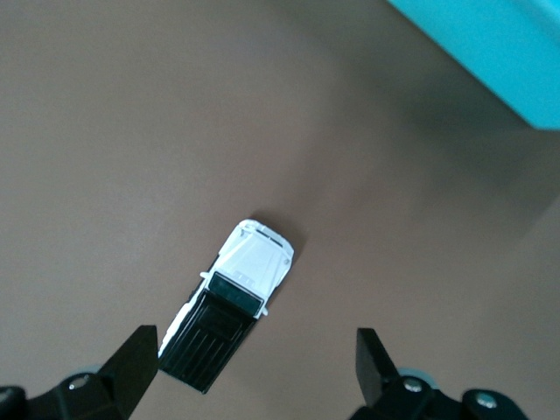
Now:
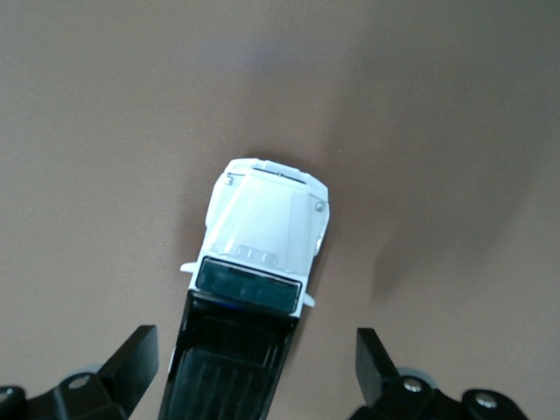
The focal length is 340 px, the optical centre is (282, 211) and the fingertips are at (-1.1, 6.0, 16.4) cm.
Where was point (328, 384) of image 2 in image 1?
[262, 364]
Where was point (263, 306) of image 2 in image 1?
[240, 308]
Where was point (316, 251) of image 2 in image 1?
[277, 284]
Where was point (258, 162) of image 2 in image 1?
[260, 225]
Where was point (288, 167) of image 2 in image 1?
[275, 233]
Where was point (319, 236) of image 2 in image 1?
[281, 277]
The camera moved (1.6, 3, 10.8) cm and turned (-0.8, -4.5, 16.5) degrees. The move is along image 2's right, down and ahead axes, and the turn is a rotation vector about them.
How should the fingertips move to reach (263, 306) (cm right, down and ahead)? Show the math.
Same point in image 1: (240, 308)
Lens distortion: small
Without the rotation = (240, 308) rotated by (0.8, 4.5, -16.5) degrees = (295, 307)
Parallax in x = 295 - 263 = 32 px
Pixels from centre = 295 - 282 = 13 px
Depth = (focal length × move right - pixels from centre × move ahead) / parallax = (340 × 1.6 - 13 × 10.8) / 32 = (544 - 140.4) / 32 = 403.6 / 32 = 12.6 cm
Right of the camera = (x - centre x) × depth / focal length = (263 - 282) × 12.6 / 340 = -0.7 cm
Down from the camera = (y - centre y) × depth / focal length = (306 - 211) × 12.6 / 340 = 3.5 cm
Offset = (right, down, depth) - fingertips = (-0.7, 3.5, 12.6) - (-1.1, 6.0, 16.4) = (0.4, -2.5, -3.8) cm
Would the fingertips close on that exact spot? no
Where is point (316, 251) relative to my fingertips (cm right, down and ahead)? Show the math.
Same point in image 1: (277, 284)
Lens distortion: small
Without the rotation = (277, 284) rotated by (0.8, 4.5, -16.5) degrees = (324, 274)
Parallax in y = 274 - 251 = 23 px
Pixels from centre = 274 - 211 = 63 px
Depth = (focal length × move down - pixels from centre × move ahead) / parallax = (340 × 3 - 63 × 10.8) / 23 = (1020 - 680.4) / 23 = 339.6 / 23 = 14.8 cm
Right of the camera = (x - centre x) × depth / focal length = (316 - 282) × 14.8 / 340 = 1.5 cm
Down from the camera = (y - centre y) × depth / focal length = (251 - 211) × 14.8 / 340 = 1.7 cm
Offset = (right, down, depth) - fingertips = (1.5, 1.7, 14.8) - (-1.1, 6.0, 16.4) = (2.6, -4.3, -1.6) cm
Would the fingertips close on that exact spot? no
